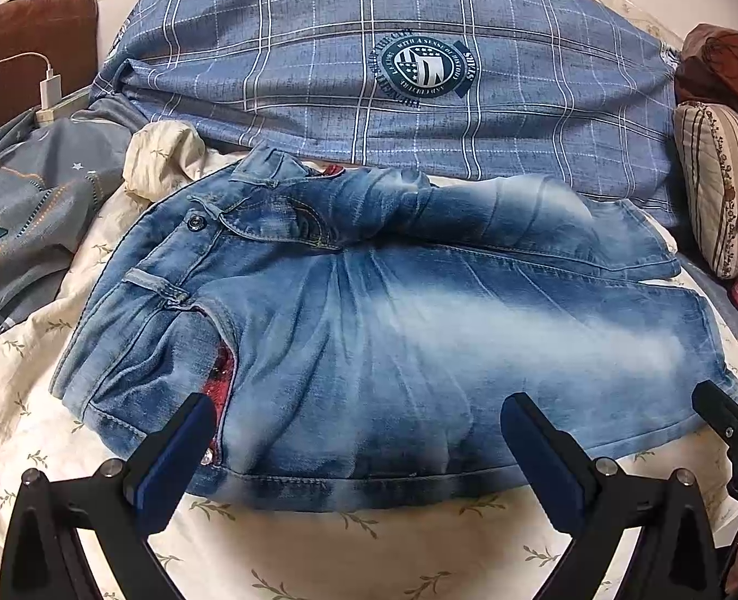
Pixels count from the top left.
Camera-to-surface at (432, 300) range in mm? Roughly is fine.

around 245 millimetres

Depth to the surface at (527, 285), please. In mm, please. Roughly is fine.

around 266 millimetres

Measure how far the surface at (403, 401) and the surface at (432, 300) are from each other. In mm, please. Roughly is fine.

around 89 millimetres

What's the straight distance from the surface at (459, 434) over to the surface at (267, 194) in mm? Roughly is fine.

around 227 millimetres

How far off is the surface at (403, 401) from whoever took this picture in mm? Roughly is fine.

around 182 millimetres

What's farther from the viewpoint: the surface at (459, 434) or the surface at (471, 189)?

the surface at (471, 189)

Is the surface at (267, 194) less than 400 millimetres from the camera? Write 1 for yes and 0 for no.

1

